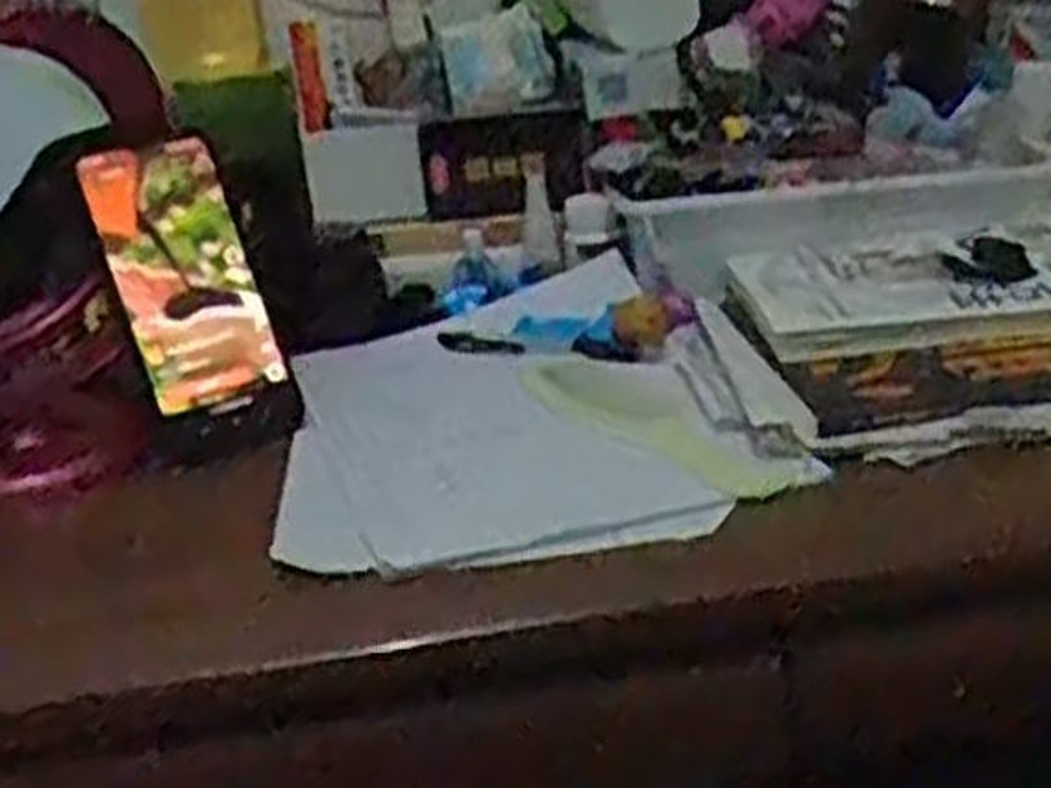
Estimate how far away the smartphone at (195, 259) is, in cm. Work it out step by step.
Opposite edges: (136, 149), (227, 409)
True size across the line of sight ~ 14.1 cm
Size in pixels = sqrt((227 - 136)**2 + (409 - 149)**2) = 275 px
Focal length ~ 1480 px
Distance from the camera = focal length * true size / size in pixels = 1480 * 14.1 / 275 = 75.9 cm
